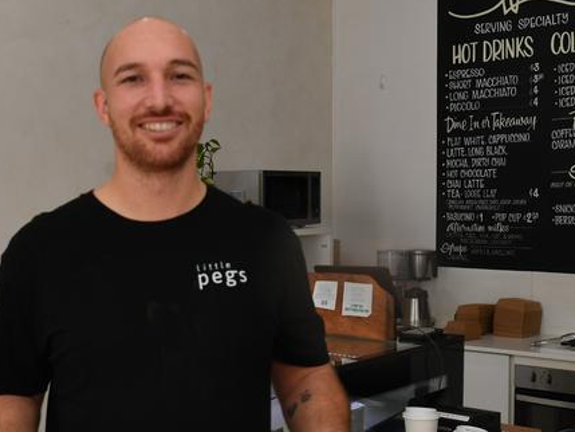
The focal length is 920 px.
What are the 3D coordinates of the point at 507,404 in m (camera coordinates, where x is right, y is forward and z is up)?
(0.97, 4.02, -0.83)

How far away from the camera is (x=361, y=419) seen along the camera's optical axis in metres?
2.61

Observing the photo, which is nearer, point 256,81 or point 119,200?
point 119,200

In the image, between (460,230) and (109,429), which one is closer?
(109,429)

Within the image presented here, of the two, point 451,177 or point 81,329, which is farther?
point 451,177

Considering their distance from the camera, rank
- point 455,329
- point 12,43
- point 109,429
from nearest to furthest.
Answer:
point 109,429 < point 12,43 < point 455,329

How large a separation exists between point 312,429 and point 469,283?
322 centimetres

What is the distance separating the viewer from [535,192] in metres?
4.41

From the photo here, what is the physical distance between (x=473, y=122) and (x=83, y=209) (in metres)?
3.41

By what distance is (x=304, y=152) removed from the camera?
194 inches

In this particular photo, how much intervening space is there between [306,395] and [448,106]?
3358 mm

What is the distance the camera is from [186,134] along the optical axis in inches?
56.5

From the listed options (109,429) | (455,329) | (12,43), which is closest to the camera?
(109,429)

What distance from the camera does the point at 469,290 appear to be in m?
4.62

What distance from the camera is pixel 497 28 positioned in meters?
4.53

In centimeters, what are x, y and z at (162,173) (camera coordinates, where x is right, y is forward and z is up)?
(-20, 144, 7)

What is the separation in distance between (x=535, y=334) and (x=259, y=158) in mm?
1591

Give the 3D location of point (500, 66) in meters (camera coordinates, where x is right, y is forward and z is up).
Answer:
(1.06, 4.53, 0.74)

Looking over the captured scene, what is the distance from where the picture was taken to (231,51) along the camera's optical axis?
4.43m

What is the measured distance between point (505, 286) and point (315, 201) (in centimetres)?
107

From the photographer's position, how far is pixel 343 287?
2.89 meters

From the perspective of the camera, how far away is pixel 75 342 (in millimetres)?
1396

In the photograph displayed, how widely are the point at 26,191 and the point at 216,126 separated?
3.61 ft
